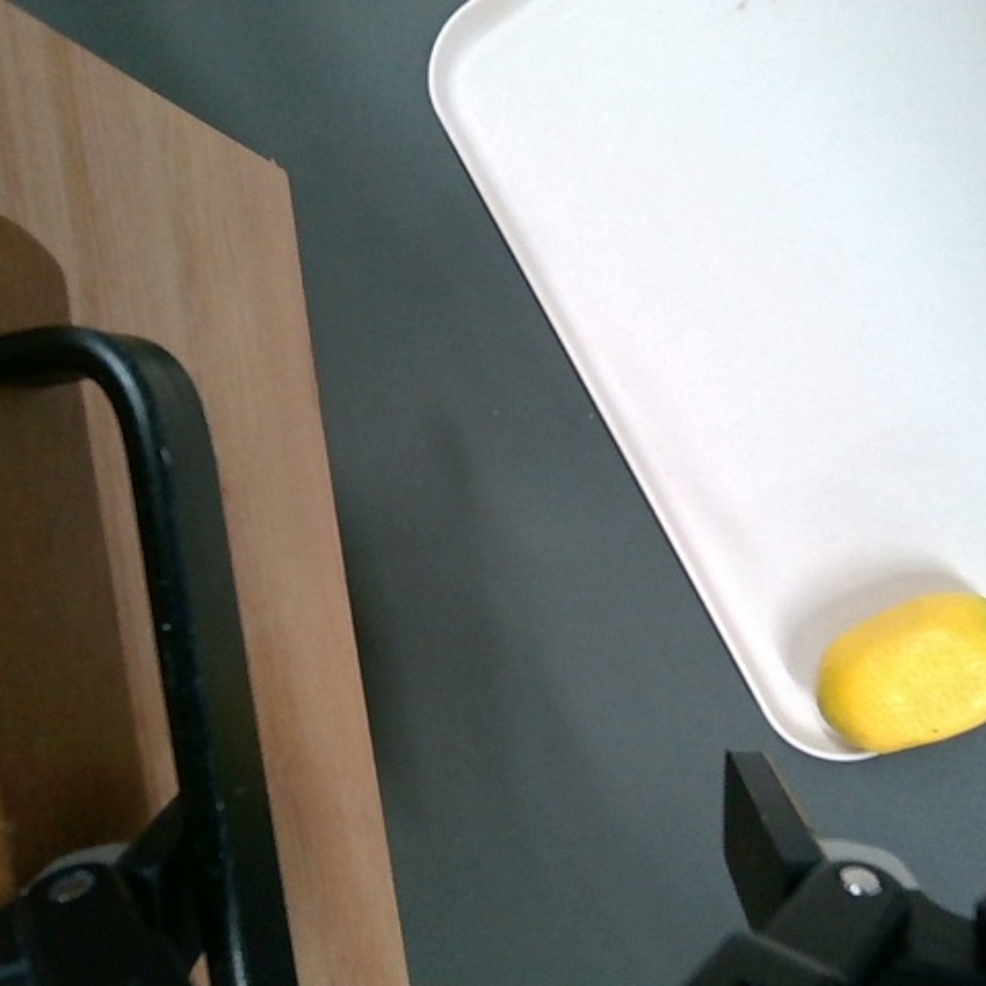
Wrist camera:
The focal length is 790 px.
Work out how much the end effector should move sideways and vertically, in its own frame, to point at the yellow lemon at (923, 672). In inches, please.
6.3 in to the right, 1.4 in down
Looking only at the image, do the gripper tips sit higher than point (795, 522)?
no
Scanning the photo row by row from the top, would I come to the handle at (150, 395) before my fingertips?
yes
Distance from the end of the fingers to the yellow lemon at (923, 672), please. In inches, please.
8.6 in
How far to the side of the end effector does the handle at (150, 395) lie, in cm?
4.5 cm to the left
